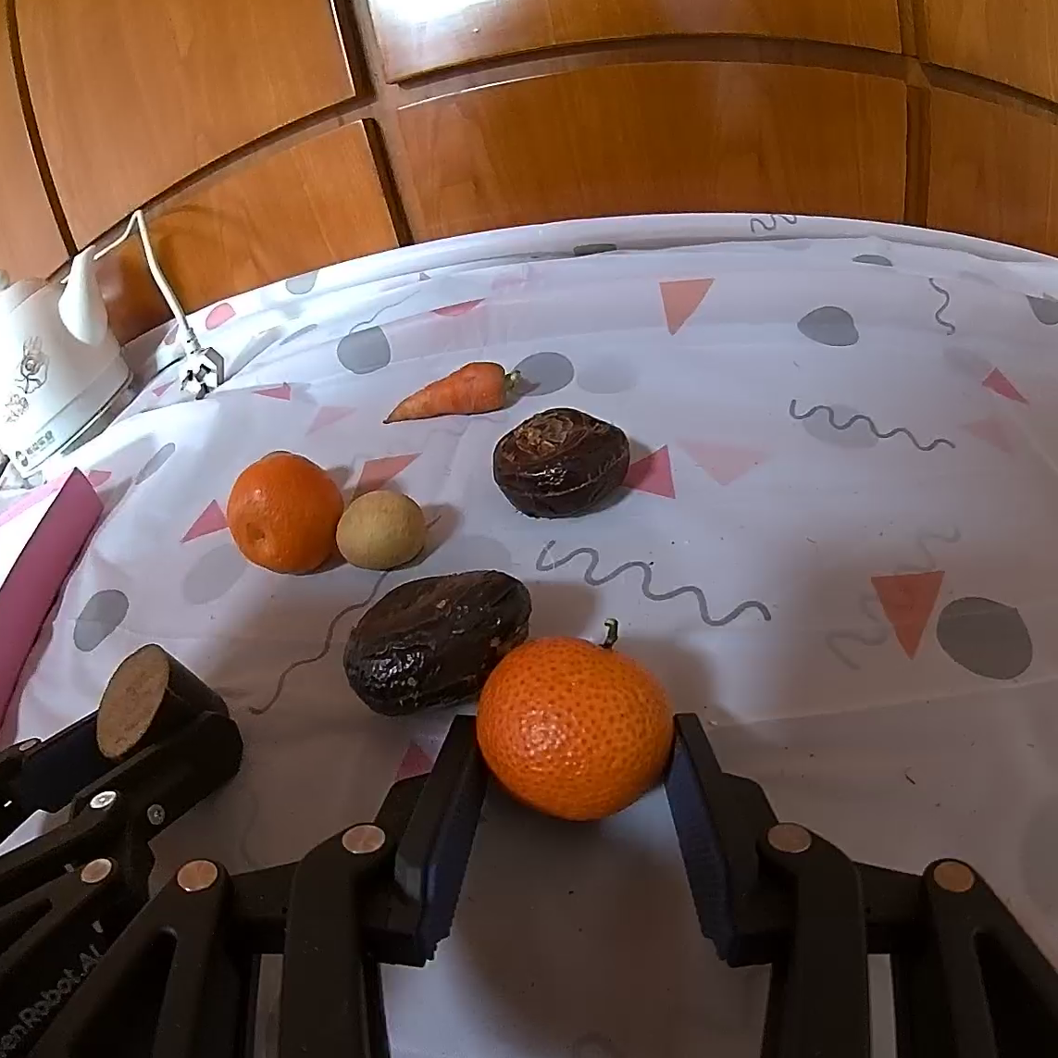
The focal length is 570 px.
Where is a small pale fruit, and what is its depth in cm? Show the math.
Location: (382, 528)
Opposite edges: (380, 491), (380, 569)
Span in pixels = 569 - 491 = 78 px
True span ≈ 2.4 cm
Depth = focal length · true span / span in pixels = 570 · 2.4 / 78 = 17.5 cm
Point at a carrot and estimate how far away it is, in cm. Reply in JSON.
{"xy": [480, 385], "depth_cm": 22.1}
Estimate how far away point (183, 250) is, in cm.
35.9
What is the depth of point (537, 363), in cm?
24.7
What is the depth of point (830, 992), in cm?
4.6
